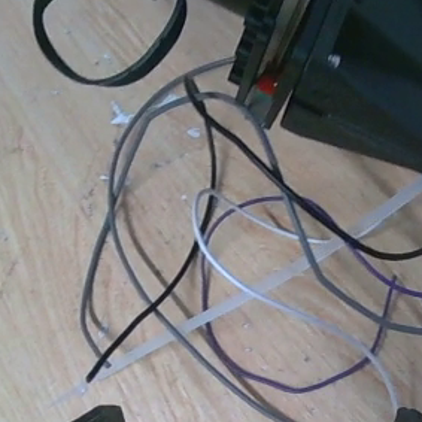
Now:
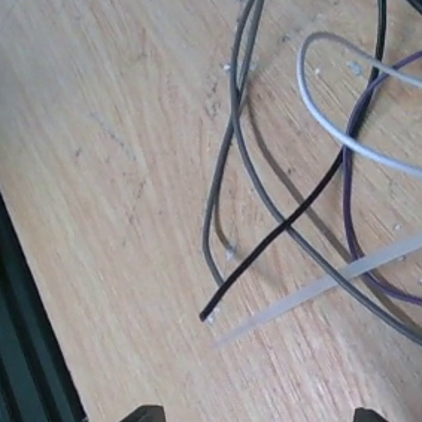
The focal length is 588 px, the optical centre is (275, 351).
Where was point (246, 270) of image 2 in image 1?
[118, 348]
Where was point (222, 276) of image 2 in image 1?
[100, 350]
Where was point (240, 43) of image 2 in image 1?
[118, 161]
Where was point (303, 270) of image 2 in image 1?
[169, 353]
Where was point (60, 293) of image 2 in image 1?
out of view
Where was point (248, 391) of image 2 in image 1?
out of view
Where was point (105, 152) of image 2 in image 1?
out of view
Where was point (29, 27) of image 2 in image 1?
out of view
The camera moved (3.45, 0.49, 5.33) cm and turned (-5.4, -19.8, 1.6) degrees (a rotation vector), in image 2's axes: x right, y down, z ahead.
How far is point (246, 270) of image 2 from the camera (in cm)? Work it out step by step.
In image 1: (118, 348)
Lens distortion: small
Corrected for the turn = (118, 348) rotated by (5.4, 19.8, -1.6) degrees = (324, 294)
Parallax in x = 324 − 246 = 78 px
Pixels from centre = 324 − 275 = 49 px
Depth = (focal length × move right − pixels from centre × move ahead) ÷ parallax = (588 × 3.45 − 49 × 5.33) ÷ 78 = (2028.6 − 261.17) ÷ 78 = 1767.43 ÷ 78 = 22.7 cm
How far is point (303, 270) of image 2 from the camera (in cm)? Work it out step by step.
In image 1: (169, 353)
Lens distortion: small
Corrected for the turn = (169, 353) rotated by (5.4, 19.8, -1.6) degrees = (374, 297)
Parallax in x = 374 − 303 = 71 px
Pixels from centre = 374 − 275 = 99 px
Depth = (focal length × move right − pixels from centre × move ahead) ÷ parallax = (588 × 3.45 − 99 × 5.33) ÷ 71 = (2028.6 − 527.67) ÷ 71 = 1500.93 ÷ 71 = 21.1 cm
